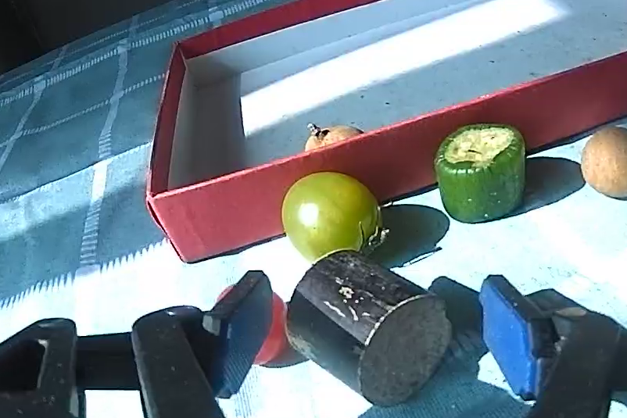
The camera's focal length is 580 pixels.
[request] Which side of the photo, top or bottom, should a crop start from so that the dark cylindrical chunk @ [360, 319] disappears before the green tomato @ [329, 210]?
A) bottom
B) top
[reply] A
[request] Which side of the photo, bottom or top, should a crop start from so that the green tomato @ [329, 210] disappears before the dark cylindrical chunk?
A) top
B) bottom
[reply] A
